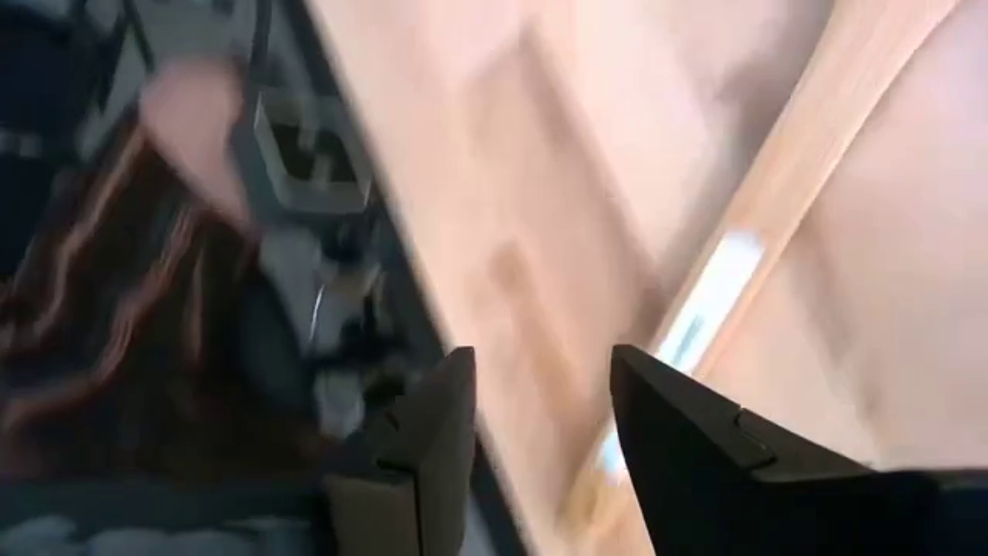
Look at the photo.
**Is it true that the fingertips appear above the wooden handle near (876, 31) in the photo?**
no

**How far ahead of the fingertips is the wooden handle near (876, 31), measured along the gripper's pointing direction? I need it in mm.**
51

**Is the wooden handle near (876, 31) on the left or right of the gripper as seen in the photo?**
right

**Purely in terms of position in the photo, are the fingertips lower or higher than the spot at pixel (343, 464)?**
higher

